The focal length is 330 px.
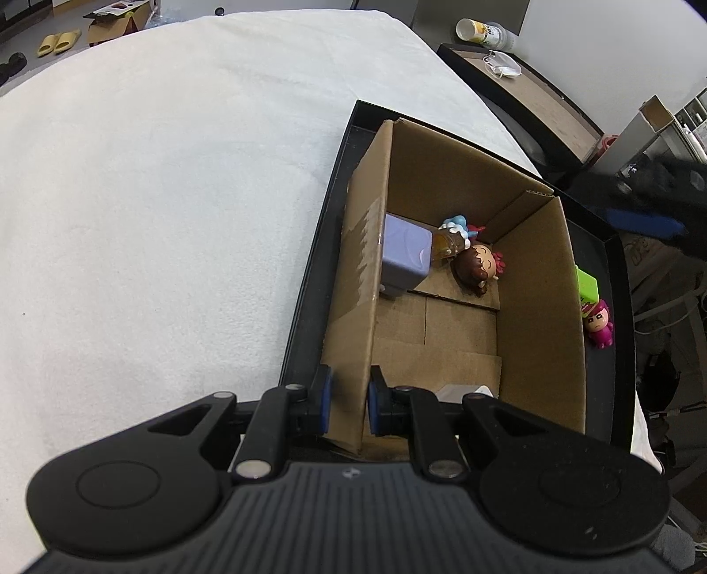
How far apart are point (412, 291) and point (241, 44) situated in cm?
38.7

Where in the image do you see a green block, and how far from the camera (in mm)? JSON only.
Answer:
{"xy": [588, 285], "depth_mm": 265}

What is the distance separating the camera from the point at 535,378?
204 millimetres

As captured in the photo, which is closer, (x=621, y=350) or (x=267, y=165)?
(x=267, y=165)

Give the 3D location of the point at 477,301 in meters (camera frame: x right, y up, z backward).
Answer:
(0.105, -0.005, -0.258)

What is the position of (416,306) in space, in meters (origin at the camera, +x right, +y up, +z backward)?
(0.050, -0.009, -0.246)

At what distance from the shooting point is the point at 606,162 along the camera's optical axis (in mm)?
377

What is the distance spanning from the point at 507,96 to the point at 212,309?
0.550m

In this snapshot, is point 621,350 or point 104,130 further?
point 621,350

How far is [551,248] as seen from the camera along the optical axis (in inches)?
8.43

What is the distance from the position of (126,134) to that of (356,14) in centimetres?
46.1

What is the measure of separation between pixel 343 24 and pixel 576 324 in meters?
0.538

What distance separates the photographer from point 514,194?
225mm

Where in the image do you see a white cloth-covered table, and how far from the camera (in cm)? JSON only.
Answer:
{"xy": [155, 199], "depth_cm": 22.4}

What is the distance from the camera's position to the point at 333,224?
25.7cm

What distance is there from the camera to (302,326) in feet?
0.731

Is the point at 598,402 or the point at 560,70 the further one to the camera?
the point at 560,70

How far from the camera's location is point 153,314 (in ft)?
0.646

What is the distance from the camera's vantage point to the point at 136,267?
20.3cm

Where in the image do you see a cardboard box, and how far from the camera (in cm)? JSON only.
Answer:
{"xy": [537, 318], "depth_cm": 21.6}

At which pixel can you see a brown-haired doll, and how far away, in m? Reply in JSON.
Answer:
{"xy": [477, 267], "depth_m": 0.240}

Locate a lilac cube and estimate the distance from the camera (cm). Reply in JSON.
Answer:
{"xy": [404, 256], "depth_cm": 19.9}

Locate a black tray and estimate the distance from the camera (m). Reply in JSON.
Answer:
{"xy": [619, 274], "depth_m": 0.337}
